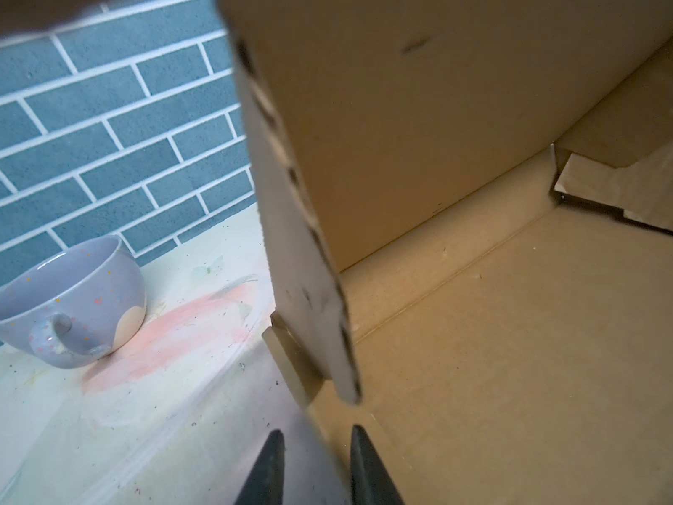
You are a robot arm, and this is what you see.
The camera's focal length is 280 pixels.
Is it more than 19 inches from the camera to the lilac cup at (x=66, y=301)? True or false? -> False.
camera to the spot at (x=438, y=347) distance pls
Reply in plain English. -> 7.5 inches or so.
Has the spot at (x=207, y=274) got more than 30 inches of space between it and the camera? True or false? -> False.
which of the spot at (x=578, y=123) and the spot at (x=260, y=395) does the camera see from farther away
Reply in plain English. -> It would be the spot at (x=578, y=123).
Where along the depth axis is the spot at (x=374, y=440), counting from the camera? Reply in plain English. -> The depth is 5.2 inches.
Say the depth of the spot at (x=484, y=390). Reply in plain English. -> Roughly 6.4 inches from the viewpoint.
